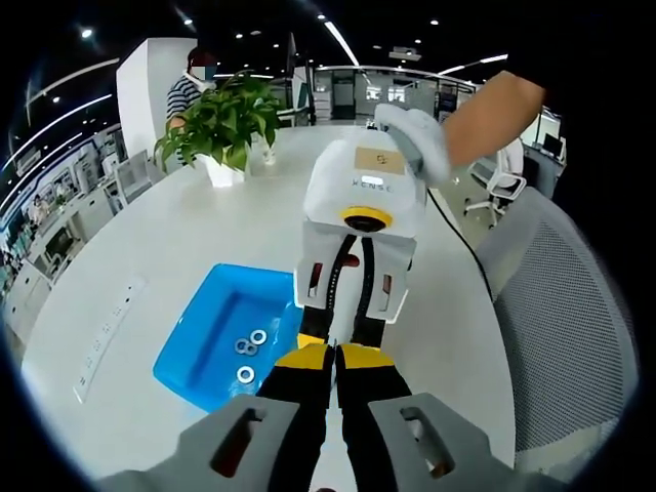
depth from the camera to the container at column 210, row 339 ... 215 mm
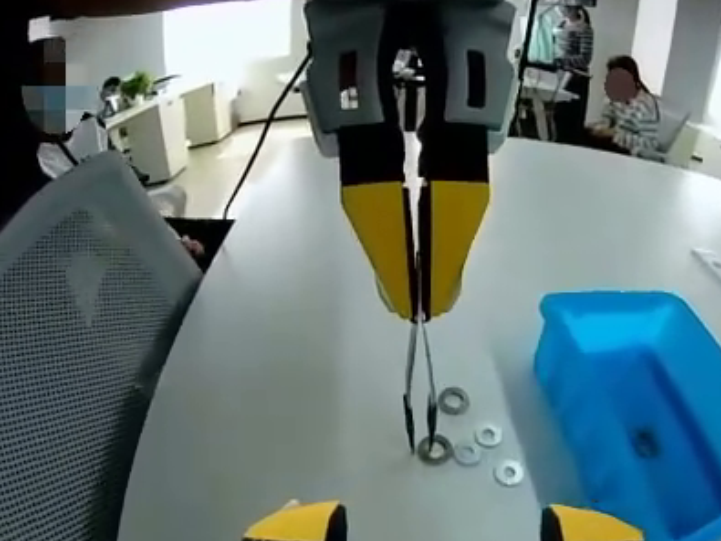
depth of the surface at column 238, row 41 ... 3736 mm
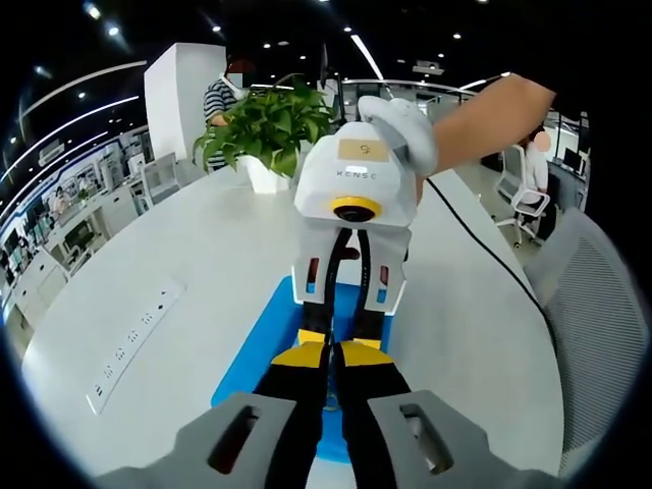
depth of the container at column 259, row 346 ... 180 mm
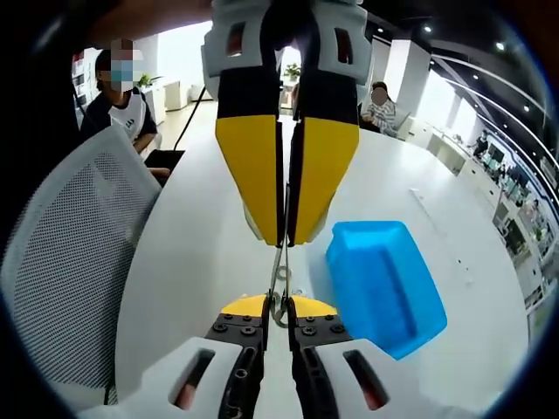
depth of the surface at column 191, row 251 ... 215 mm
